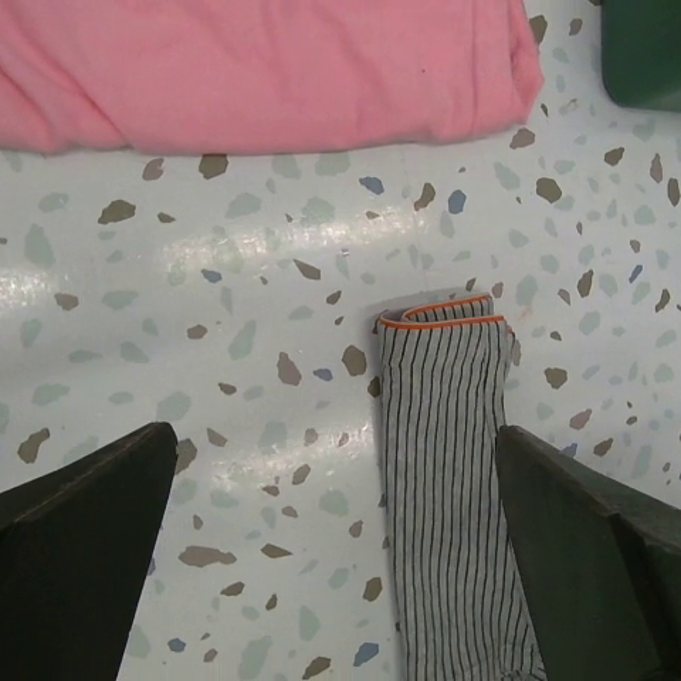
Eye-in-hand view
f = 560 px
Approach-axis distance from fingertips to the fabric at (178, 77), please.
About 20.8 cm along the axis.
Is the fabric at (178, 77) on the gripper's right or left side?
Left, judging by the image.
